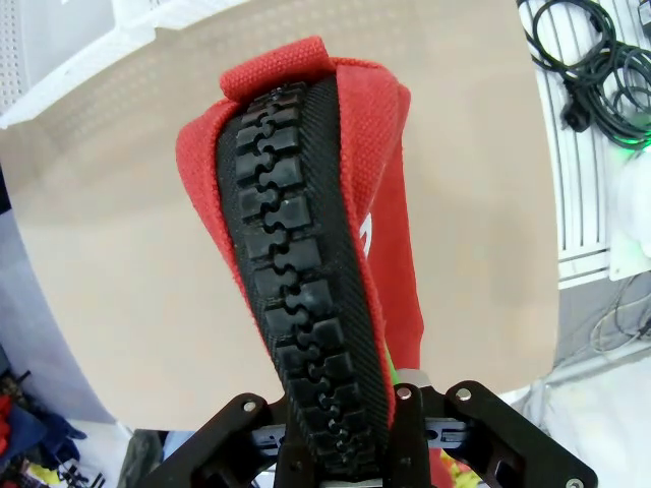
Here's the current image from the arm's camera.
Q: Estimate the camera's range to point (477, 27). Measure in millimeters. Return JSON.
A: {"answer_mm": 249}
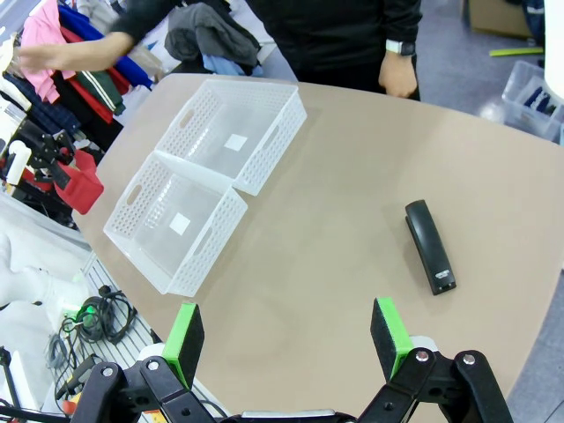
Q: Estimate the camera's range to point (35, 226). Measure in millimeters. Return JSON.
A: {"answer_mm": 1670}
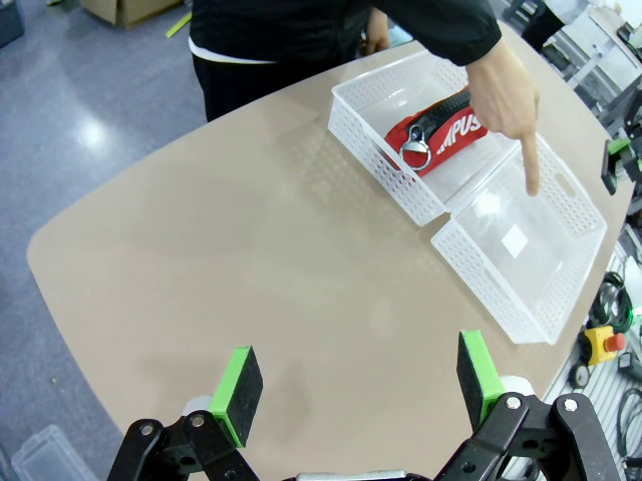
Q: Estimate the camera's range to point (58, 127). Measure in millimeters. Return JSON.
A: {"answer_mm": 1343}
